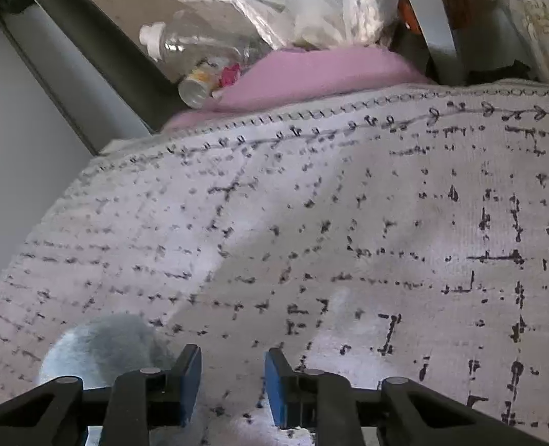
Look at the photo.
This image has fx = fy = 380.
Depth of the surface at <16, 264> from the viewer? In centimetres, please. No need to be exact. 42 cm
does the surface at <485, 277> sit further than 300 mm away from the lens No
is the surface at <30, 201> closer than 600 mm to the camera No
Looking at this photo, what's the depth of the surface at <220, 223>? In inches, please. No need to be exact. 12 in
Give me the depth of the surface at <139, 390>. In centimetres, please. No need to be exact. 8 cm
